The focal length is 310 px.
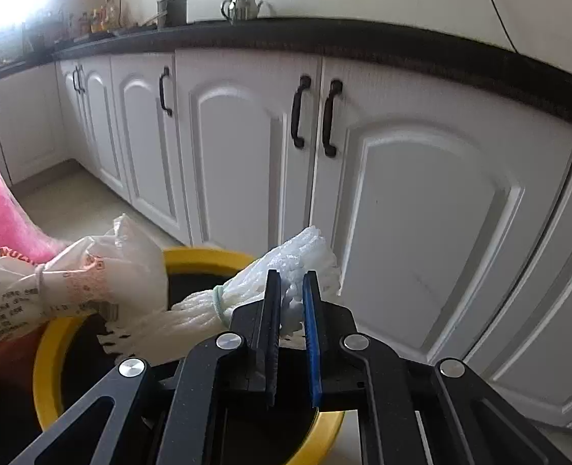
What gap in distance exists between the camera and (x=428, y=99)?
360 millimetres

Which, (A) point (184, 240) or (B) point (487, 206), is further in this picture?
(A) point (184, 240)

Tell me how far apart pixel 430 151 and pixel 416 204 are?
0.087m

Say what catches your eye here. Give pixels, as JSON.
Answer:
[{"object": "white foam net sleeve", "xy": [294, 257]}]

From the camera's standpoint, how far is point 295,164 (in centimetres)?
55.6

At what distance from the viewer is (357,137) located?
456 millimetres

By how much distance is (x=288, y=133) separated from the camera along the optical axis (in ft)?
1.739

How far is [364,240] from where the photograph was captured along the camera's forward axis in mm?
544

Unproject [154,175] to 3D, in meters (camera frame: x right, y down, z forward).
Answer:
(-0.418, -0.173, 0.915)

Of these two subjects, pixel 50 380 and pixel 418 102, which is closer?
pixel 50 380

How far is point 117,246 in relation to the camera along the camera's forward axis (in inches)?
6.45

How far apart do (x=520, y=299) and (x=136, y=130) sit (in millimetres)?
1071

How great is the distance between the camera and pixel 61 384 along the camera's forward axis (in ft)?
0.652

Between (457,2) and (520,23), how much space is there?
201 mm

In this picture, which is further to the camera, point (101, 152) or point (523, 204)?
point (101, 152)

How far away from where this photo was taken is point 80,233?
112.3 cm

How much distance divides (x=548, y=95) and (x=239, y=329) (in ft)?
1.333

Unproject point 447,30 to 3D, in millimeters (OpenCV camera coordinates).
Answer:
(478, -582, 682)
